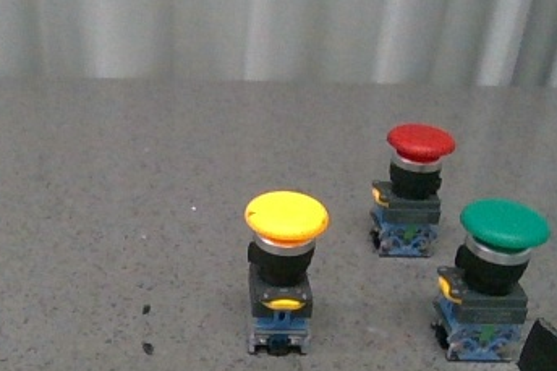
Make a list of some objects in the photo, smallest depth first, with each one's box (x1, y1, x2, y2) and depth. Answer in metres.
1. green push button: [460, 199, 551, 253], 0.293 m
2. yellow push button: [244, 191, 329, 245], 0.293 m
3. red push button: [387, 123, 457, 164], 0.369 m

